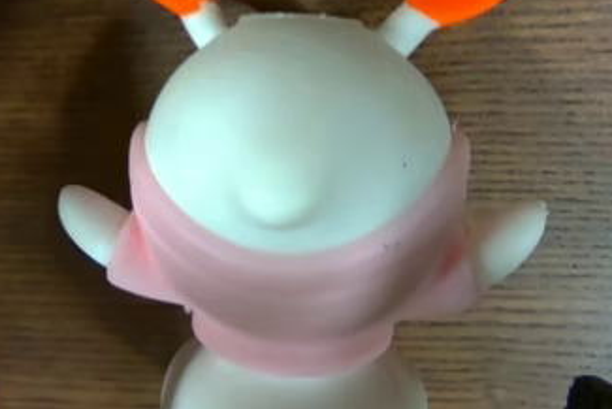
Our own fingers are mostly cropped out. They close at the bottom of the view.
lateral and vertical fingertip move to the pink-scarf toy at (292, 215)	0.2 cm right / 3.5 cm up
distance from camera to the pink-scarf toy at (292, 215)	7.6 cm
